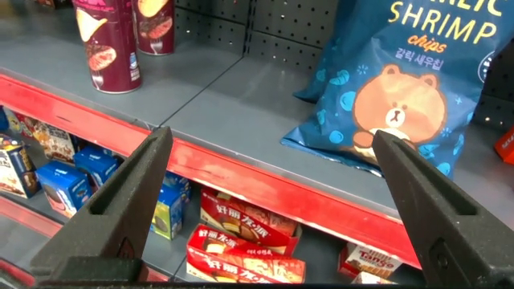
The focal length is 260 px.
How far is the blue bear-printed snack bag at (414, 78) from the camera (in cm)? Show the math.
Actual size ≈ 14.9 cm
Opposite edges: (338, 46), (475, 105)
Size in the image = √((475 - 338)² + (105 - 46)²) = 149 px
Distance = focal length · actual size / size in the image = 260 · 14.9 / 149 = 26.0 cm
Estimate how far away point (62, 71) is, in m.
0.377
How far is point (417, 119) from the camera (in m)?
0.262
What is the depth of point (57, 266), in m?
0.062
